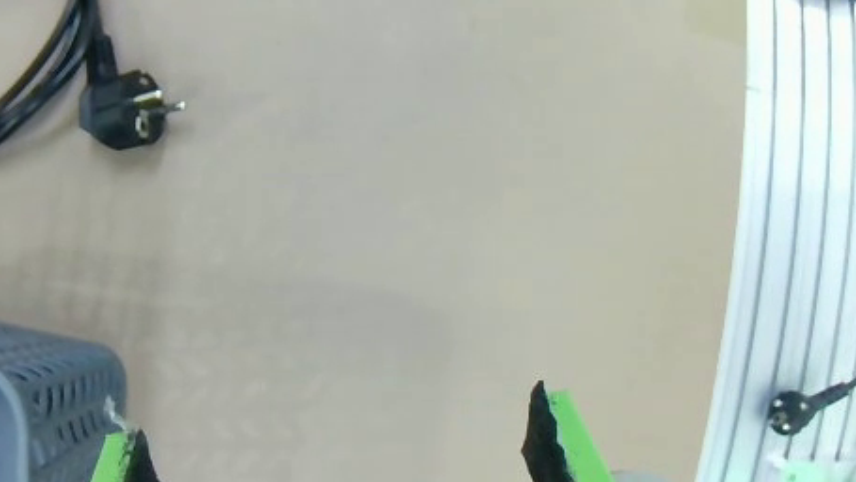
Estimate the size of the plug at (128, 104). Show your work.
Actual span ≈ 3.9 cm
Opposite edges: (100, 140), (151, 77)
Span in pixels = sqrt((151 - 100)^2 + (140 - 77)^2) = 81 px
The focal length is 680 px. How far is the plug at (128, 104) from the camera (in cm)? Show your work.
Distance from the camera = focal length * actual span / span in pixels = 680 * 3.9 / 81 = 32.7 cm
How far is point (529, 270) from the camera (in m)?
0.330
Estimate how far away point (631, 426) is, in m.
0.329
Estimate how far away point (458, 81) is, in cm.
33.1
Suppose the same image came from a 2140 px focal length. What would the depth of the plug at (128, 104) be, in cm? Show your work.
Distance from the camera = focal length * actual span / span in pixels = 2140 * 3.9 / 81 = 103.0 cm
